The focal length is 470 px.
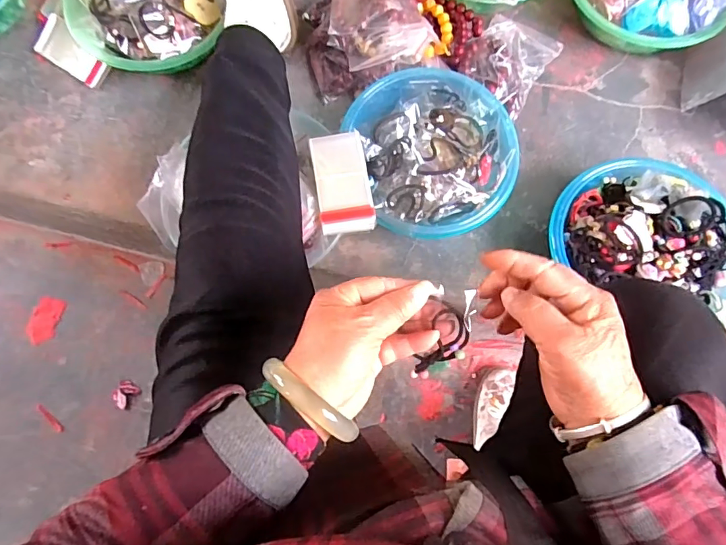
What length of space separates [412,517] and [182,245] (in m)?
0.316

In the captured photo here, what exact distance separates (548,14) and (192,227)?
662 mm

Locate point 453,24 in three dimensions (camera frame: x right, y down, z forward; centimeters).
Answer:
(13.2, -36.3, 68.6)

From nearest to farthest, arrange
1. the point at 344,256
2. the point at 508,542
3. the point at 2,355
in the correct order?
the point at 508,542 < the point at 344,256 < the point at 2,355

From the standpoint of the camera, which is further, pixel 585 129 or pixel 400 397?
pixel 400 397

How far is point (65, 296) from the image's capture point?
807 millimetres

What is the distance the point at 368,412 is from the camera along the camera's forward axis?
29.59 inches

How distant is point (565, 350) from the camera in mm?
282

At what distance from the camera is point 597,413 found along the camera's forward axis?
282mm

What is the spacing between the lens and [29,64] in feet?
2.357

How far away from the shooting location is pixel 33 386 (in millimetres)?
765

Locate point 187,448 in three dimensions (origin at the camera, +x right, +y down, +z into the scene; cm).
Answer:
(-10.1, 10.1, 27.0)

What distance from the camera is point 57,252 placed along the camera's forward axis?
0.821 metres

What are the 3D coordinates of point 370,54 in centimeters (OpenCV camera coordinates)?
(1.1, -29.8, 64.3)

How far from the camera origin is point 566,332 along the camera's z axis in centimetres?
28.6

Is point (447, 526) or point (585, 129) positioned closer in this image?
point (447, 526)

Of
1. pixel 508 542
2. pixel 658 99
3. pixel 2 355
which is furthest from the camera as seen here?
pixel 2 355

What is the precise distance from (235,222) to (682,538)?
15.91 inches

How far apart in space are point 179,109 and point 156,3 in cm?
14.0

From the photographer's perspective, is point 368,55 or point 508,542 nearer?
point 508,542

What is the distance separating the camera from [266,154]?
1.669 feet

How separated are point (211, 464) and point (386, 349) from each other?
0.446 feet

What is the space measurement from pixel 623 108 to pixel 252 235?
590 mm
